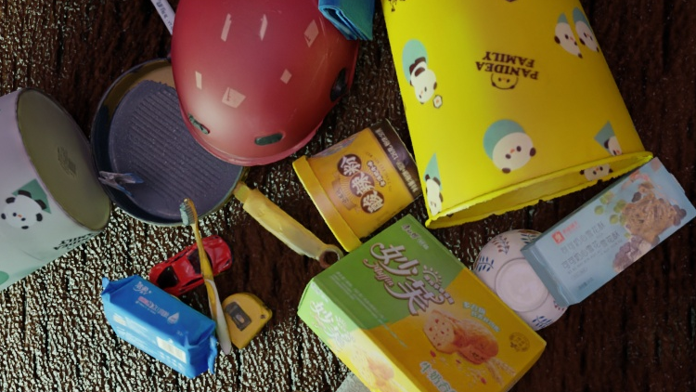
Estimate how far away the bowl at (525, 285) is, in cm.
92.4
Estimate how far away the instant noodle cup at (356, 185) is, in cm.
93.4
